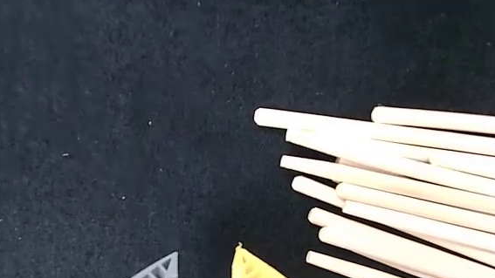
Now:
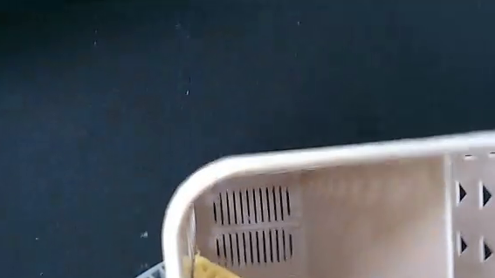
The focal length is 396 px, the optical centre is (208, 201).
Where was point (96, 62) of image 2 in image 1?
out of view
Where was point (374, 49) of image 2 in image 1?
out of view
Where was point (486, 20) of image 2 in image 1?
out of view
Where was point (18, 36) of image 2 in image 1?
out of view
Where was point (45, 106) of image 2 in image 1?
out of view
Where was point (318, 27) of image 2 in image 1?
out of view
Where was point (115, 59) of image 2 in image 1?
out of view
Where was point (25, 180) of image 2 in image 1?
out of view
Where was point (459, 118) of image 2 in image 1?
out of view
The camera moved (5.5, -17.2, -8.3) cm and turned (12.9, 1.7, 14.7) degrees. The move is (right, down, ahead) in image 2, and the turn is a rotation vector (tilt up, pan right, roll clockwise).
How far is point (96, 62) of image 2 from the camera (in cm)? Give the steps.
In image 1: out of view, so can't triangulate
Depth ≈ 26.0 cm
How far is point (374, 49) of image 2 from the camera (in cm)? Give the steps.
In image 1: out of view, so can't triangulate
Depth ≈ 26.0 cm
